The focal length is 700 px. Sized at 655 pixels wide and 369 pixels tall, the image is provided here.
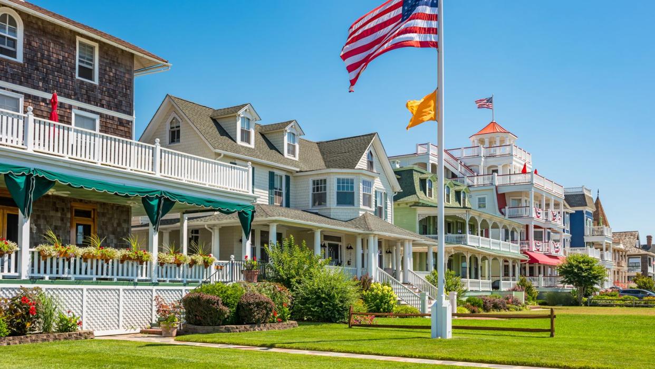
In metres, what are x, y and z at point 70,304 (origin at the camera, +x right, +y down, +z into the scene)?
(-6.96, 3.26, 18.89)

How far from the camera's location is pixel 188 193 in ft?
77.2

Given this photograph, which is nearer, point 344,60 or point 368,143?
point 344,60

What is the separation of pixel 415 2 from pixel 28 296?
1236 cm

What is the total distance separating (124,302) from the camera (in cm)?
2061

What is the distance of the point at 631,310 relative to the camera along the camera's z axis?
142ft

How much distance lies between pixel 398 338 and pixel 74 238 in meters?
11.8

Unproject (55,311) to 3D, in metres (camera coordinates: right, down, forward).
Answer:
(-7.07, 3.30, 18.08)

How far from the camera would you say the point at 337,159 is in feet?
127

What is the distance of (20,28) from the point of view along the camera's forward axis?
73.3 ft

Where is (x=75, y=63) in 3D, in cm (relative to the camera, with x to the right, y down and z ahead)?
(-872, -419, 2406)

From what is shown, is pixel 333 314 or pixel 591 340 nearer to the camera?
pixel 591 340

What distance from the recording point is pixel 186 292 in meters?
22.8

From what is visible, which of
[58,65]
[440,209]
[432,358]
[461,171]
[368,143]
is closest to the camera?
[432,358]

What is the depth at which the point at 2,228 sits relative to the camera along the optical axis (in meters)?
21.5

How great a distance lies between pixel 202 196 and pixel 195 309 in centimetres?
520

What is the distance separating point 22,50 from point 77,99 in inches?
96.4

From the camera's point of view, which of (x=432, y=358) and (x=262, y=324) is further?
(x=262, y=324)

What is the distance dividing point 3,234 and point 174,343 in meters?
8.15

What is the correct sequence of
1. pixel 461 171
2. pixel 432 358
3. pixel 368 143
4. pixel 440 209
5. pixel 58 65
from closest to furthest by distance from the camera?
pixel 432 358, pixel 440 209, pixel 58 65, pixel 368 143, pixel 461 171

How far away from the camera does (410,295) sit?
112ft

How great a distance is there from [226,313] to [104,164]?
18.7 ft

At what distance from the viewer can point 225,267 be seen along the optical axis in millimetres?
25203
